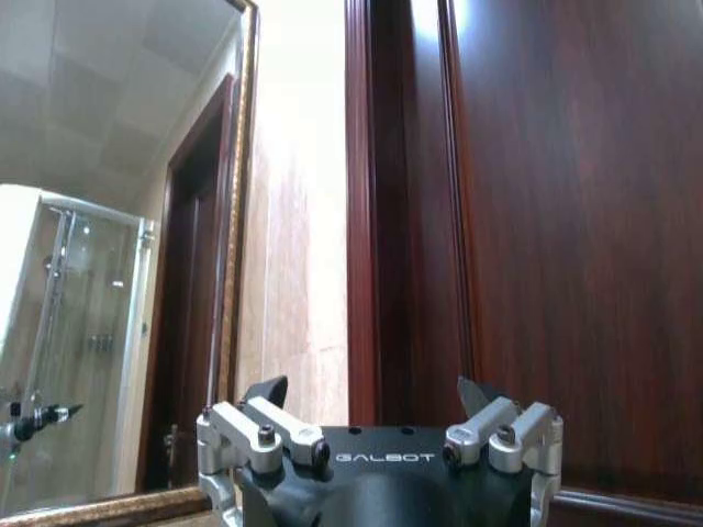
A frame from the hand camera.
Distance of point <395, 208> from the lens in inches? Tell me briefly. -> About 30.9 in.
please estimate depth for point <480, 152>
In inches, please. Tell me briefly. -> 27.5 in from the camera.
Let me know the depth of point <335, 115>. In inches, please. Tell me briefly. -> Roughly 36.3 in from the viewpoint.
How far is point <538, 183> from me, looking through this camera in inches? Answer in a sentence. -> Its depth is about 23.9 in.
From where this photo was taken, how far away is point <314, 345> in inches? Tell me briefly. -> Maybe 32.7 in.
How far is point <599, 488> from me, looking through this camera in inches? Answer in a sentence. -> The camera is 19.2 in from point <599, 488>.
